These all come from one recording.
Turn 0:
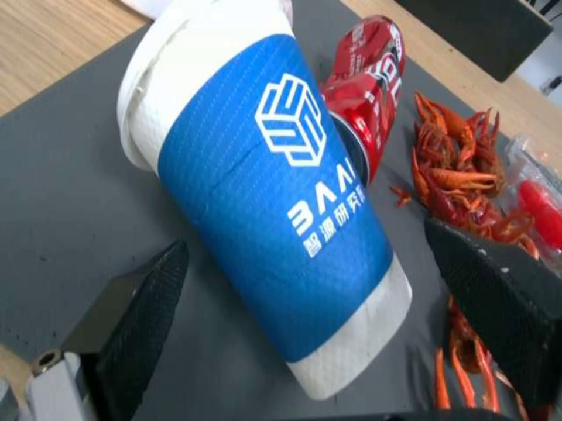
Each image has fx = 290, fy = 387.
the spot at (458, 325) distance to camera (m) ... 0.168
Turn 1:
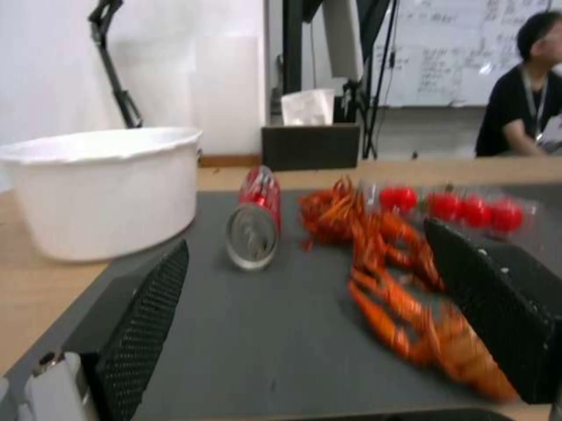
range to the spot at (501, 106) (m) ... 1.844
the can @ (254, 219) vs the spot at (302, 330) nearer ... spot at (302, 330)
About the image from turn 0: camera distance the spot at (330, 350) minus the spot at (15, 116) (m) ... -0.040
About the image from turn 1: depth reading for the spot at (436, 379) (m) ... 0.174
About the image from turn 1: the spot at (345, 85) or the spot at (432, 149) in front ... spot at (345, 85)
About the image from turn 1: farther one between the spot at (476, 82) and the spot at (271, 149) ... spot at (476, 82)
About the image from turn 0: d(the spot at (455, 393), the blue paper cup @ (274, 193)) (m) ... 0.142
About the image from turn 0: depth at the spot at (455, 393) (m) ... 0.159
